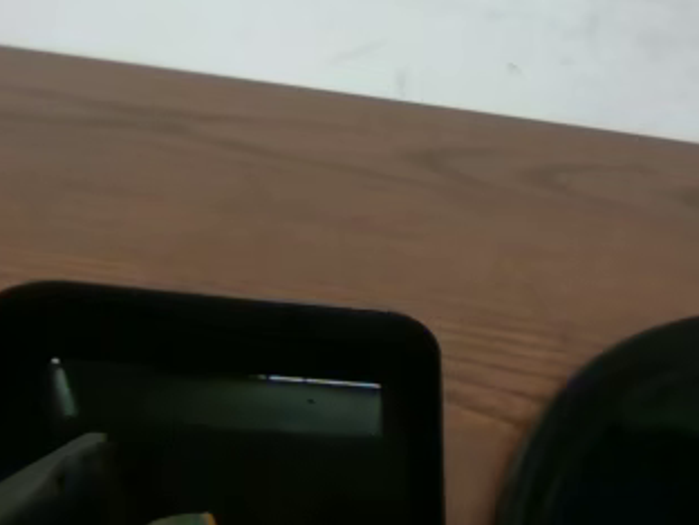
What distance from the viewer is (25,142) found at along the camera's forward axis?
0.508 metres

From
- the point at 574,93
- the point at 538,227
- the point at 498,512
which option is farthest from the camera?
the point at 574,93

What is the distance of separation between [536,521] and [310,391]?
113 mm

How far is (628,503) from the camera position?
0.290 metres

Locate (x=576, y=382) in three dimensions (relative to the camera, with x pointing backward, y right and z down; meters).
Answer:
(-0.323, 0.103, 0.054)

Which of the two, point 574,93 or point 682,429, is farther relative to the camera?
point 574,93

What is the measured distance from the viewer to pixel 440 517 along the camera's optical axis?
0.257 metres

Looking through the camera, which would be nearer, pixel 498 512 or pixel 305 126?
pixel 498 512

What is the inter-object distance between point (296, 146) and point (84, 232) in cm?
16.3

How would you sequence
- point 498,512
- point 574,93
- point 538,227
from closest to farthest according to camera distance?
point 498,512 < point 538,227 < point 574,93

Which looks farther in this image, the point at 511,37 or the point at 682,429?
the point at 511,37

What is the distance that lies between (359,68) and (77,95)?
218mm

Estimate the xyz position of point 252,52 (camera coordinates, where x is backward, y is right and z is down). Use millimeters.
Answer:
(-583, -77, -168)

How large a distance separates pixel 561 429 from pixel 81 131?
1.282ft

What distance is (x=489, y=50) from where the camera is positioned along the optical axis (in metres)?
0.556

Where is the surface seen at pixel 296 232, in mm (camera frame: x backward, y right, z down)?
(-442, -30, -19)

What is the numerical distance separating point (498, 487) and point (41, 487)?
0.243m

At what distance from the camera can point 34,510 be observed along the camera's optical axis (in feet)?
0.267

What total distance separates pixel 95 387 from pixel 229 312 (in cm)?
6.9

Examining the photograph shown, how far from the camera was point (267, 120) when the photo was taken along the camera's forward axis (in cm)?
56.2

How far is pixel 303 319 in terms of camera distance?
0.319 meters

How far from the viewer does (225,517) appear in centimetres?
28.2

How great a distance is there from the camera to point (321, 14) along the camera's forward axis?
557 mm
